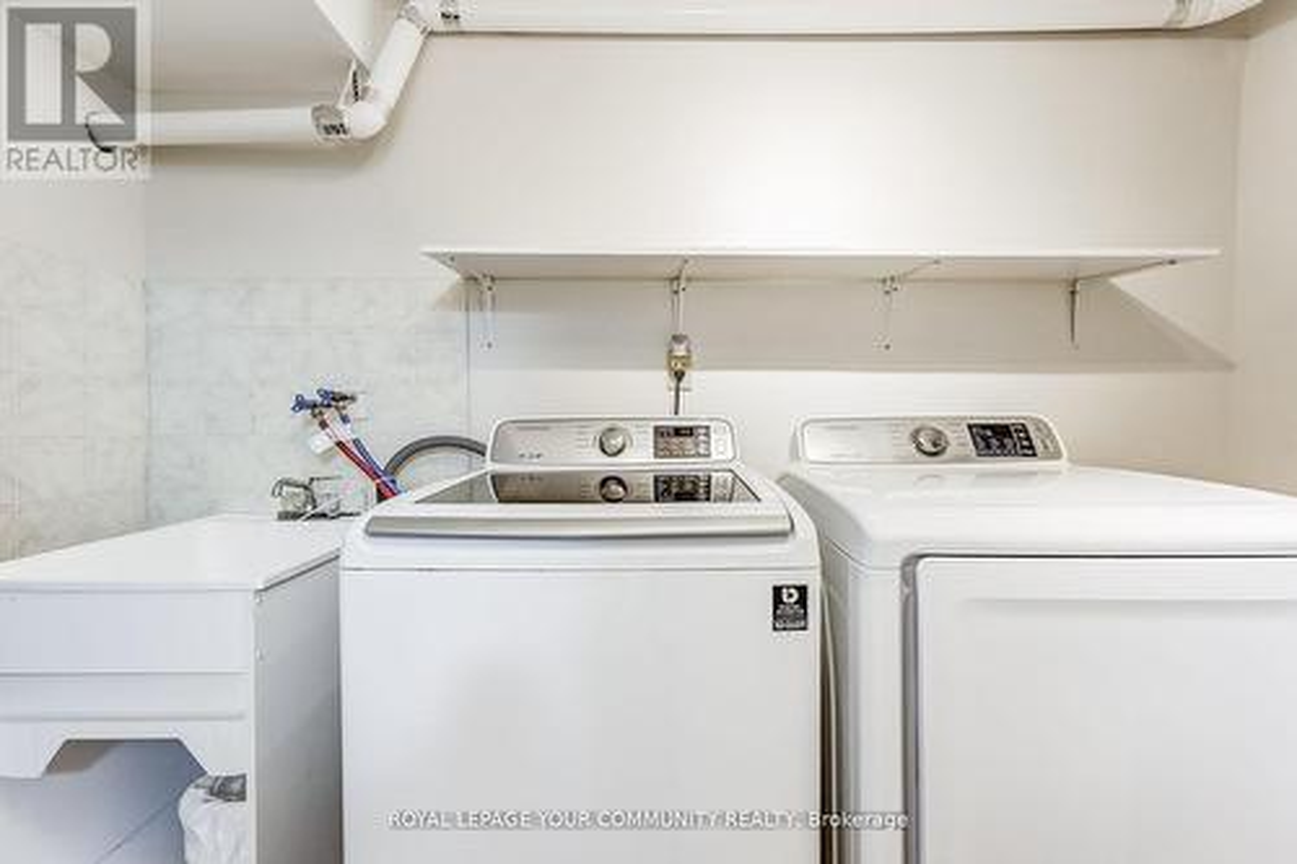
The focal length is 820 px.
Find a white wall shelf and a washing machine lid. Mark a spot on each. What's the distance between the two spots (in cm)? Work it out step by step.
White wall shelf: at (813, 268), depth ≈ 166.8 cm
Washing machine lid: at (590, 507), depth ≈ 114.5 cm
Difference across the image ≈ 60.1 cm
Depth difference = 166.8 - 114.5 = 52.3 cm
Distance = √(difference across the image² + depth difference²) = √(60.1² + 52.3²) = 79.7 cm
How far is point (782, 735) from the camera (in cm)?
105.6
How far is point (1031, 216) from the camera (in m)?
1.77
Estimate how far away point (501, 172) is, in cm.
177.3
